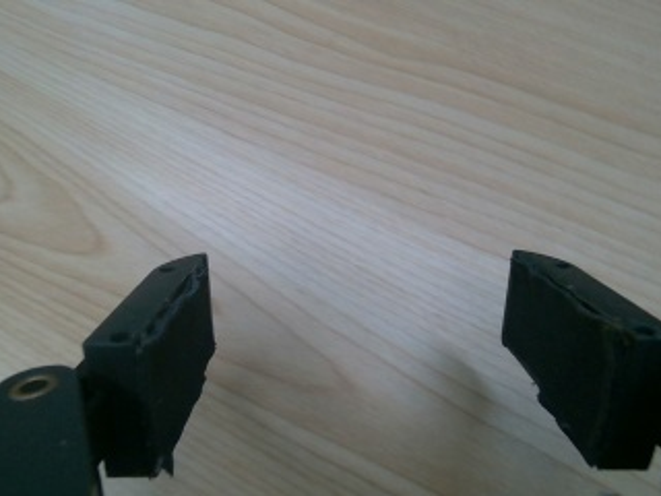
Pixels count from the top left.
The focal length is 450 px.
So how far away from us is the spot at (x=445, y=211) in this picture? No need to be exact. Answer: 140 mm
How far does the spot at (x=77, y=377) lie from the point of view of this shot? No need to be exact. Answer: 60 mm
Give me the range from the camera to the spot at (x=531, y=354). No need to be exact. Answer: 83 mm
